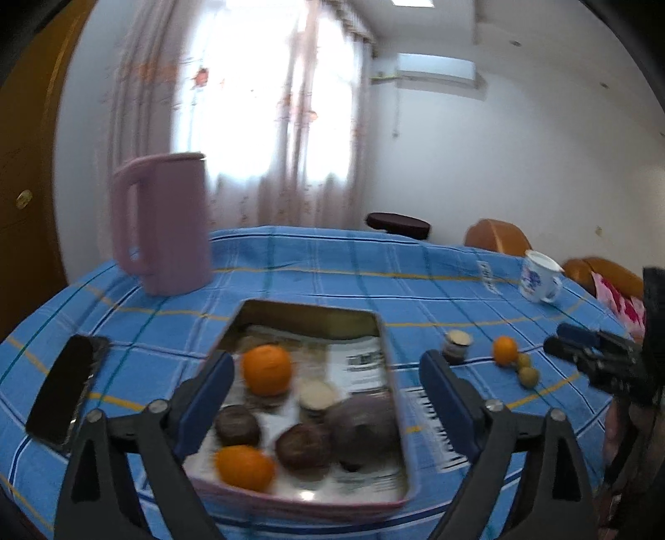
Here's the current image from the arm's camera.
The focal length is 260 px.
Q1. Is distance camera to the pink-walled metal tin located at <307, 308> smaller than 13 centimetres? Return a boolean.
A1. False

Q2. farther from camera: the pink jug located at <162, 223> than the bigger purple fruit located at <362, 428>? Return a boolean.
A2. True

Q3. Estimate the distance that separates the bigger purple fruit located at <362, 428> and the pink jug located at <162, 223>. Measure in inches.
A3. About 13.8 inches apart.

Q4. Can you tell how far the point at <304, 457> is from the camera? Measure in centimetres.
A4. Roughly 13.3 centimetres from the viewpoint.

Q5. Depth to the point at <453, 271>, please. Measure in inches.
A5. 19.2 inches, roughly.

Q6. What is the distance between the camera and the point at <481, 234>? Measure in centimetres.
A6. About 154.9 centimetres from the camera.

